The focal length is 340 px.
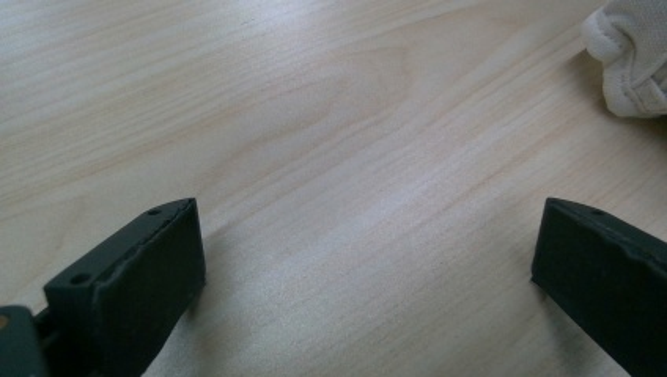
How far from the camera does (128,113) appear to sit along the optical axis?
12.5 centimetres

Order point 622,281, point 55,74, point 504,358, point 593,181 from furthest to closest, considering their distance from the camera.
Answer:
point 55,74 → point 593,181 → point 504,358 → point 622,281

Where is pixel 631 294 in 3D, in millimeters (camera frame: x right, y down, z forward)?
(51, 18, 58)

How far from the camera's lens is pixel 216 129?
122mm

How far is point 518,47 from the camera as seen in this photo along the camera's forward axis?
141mm

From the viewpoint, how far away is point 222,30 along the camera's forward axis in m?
0.145

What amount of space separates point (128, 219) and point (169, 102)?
0.154ft

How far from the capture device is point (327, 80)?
13.3 centimetres

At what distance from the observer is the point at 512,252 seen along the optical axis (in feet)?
0.336

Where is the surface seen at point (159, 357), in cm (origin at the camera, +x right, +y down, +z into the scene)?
(-4.6, 4.5, 9.0)

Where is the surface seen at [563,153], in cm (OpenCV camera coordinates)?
(8.0, -1.2, 11.8)

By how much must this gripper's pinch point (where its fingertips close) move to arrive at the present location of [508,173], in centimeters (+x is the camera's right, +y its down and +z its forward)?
(4.9, -1.3, 0.1)

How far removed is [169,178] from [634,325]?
0.404ft

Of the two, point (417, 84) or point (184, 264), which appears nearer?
point (184, 264)

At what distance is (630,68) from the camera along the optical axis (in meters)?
0.111

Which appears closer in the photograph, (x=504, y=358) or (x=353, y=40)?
(x=504, y=358)

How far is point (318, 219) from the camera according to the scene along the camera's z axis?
107 millimetres

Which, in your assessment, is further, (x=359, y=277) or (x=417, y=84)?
(x=417, y=84)

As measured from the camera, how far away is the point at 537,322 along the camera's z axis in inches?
3.69

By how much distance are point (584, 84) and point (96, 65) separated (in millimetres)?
193

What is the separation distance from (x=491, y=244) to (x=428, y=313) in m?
0.029

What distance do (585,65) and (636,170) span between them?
0.049 meters

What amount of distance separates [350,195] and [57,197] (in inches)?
3.75

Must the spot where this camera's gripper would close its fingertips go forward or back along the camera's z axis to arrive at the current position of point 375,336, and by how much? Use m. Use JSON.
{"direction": "back", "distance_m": 0.021}

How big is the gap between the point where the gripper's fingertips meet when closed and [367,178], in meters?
0.011

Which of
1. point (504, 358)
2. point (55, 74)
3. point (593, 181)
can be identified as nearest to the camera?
point (504, 358)

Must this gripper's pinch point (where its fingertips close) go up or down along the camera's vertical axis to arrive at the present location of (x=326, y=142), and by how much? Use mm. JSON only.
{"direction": "up", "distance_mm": 24}
